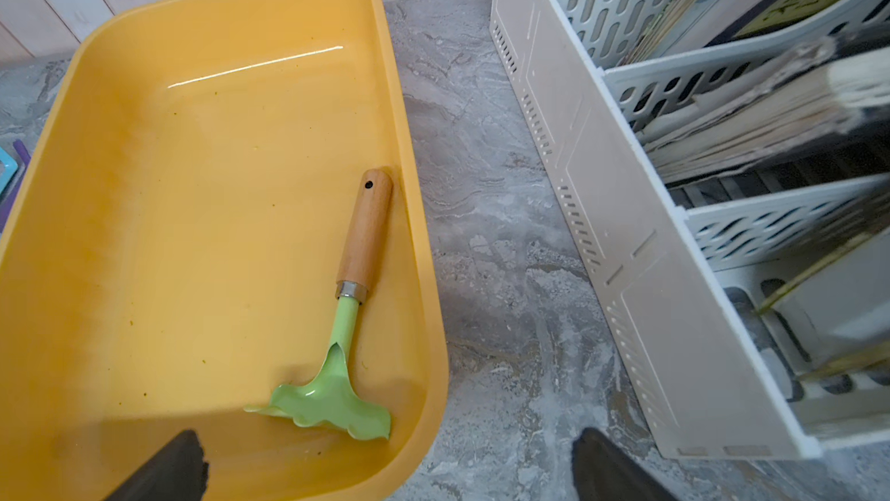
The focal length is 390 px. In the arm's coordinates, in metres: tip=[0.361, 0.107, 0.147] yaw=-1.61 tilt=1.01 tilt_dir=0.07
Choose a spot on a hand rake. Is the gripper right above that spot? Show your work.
Hand rake: pixel (345, 314)
Spot straight below the gripper: (421, 463)
Error right in the picture: about -0.049 m
Error up in the picture: about 0.075 m
Picture right, in the arm's axes = (cos(yaw), sin(yaw)) = (cos(-1.61), sin(-1.61)) = (-0.039, -0.999)
Picture up, in the arm's axes = (-sin(yaw), cos(yaw)) = (0.999, -0.039)
Move = error right * picture right + error up * picture up = -0.049 * (-0.039, -0.999) + 0.075 * (0.999, -0.039) = (0.077, 0.046) m
New position = tip + move = (0.361, 0.107) + (0.077, 0.046) = (0.438, 0.153) m
Length of the move = sqrt(0.077^2 + 0.046^2) = 0.090 m
Lined up (within 0.02 m)? 0.090 >= 0.02, so no
